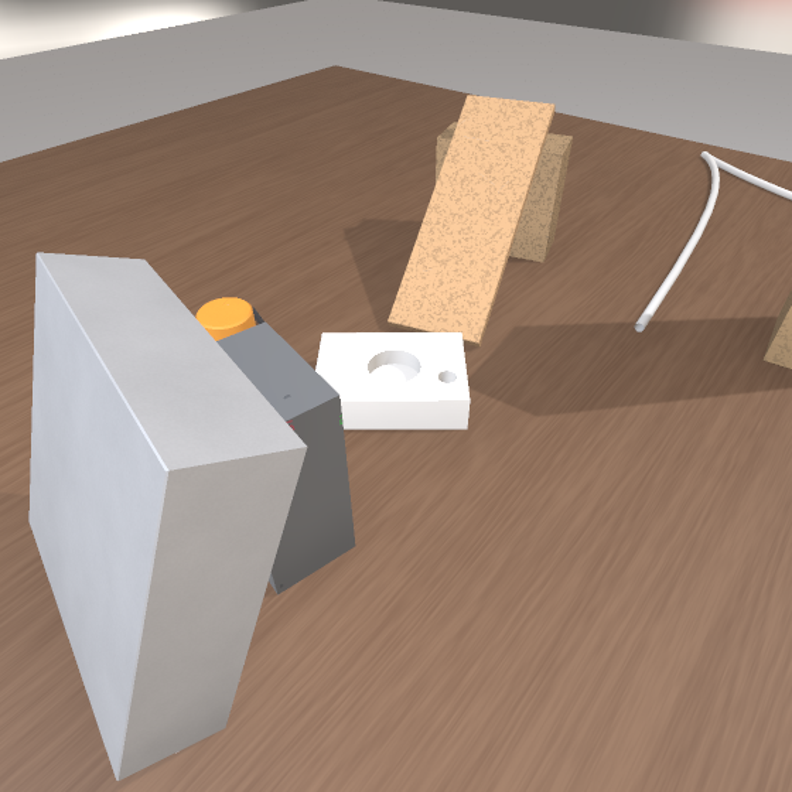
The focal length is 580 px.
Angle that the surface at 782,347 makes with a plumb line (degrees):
0 degrees
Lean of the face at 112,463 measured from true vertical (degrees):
23 degrees
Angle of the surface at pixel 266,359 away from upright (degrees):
90 degrees
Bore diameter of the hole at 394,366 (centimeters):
3.1cm
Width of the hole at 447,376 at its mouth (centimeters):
1.1cm
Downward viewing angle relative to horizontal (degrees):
42 degrees
